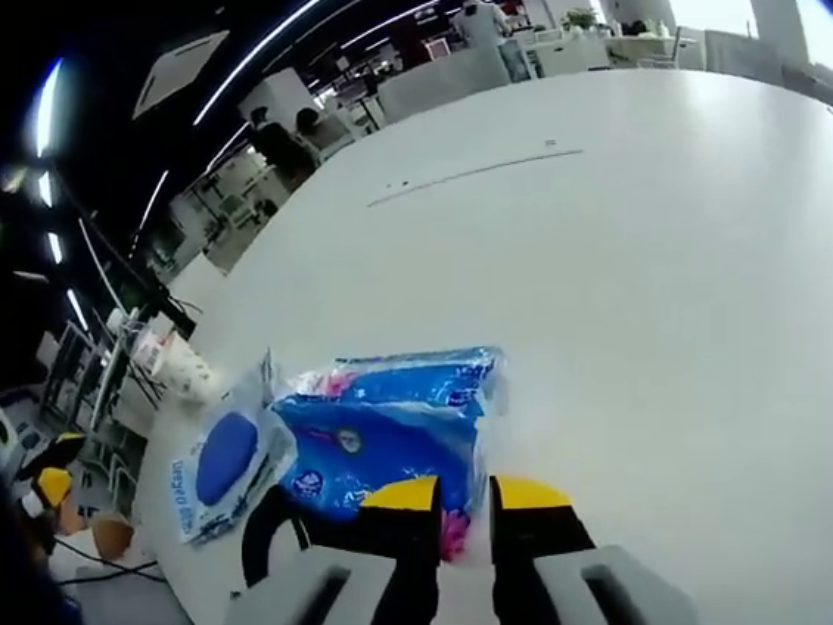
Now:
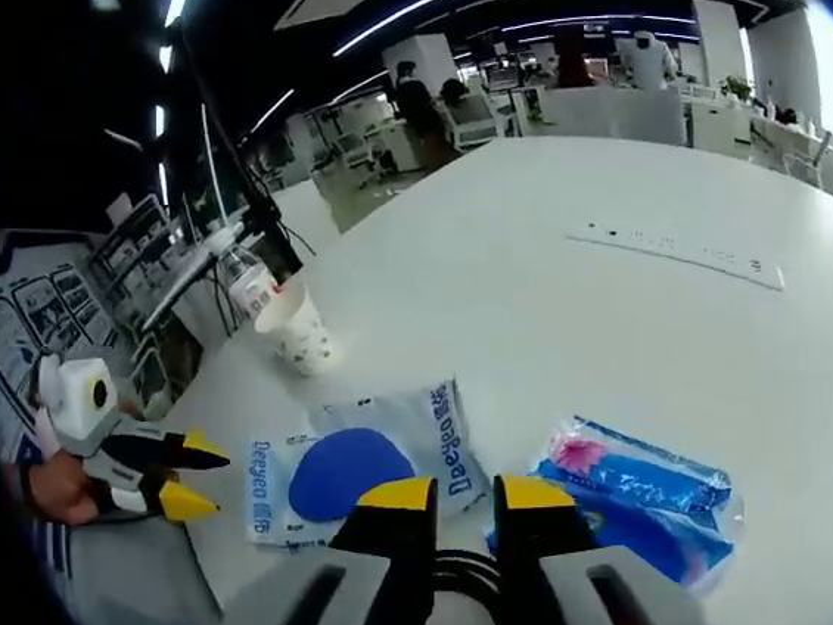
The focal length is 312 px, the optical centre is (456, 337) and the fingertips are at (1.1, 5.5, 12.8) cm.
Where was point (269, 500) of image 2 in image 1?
[189, 504]
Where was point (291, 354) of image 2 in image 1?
[180, 386]
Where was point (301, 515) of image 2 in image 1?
[205, 503]
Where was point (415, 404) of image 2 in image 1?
[253, 379]
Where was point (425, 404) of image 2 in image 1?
[258, 375]
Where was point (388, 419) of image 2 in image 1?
[239, 400]
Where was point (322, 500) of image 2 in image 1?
[213, 483]
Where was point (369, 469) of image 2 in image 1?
[235, 443]
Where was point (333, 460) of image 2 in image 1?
[214, 448]
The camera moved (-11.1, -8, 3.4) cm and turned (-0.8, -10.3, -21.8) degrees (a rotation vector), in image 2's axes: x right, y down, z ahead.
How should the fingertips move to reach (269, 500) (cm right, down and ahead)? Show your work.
In image 1: (189, 504)
Lens distortion: too large to triangulate
Estimated depth ≈ 20.1 cm
Right of the camera ≈ -15.8 cm
Down from the camera ≈ 13.7 cm
Offset = (right, down, depth) − fingertips = (-15.8, 13.7, 20.1) − (1.1, 5.5, 12.8) = (-16.9, 8.2, 7.3) cm
Between the fingers? no
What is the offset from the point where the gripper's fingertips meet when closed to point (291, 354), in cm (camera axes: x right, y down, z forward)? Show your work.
In image 1: (180, 386)
Lens distortion: too large to triangulate
Estimated depth ≈ 27.5 cm
Right of the camera ≈ -16.3 cm
Down from the camera ≈ 1.6 cm
Offset = (right, down, depth) − fingertips = (-16.3, 1.6, 27.5) − (1.1, 5.5, 12.8) = (-17.4, -3.9, 14.7) cm
Between the fingers? no
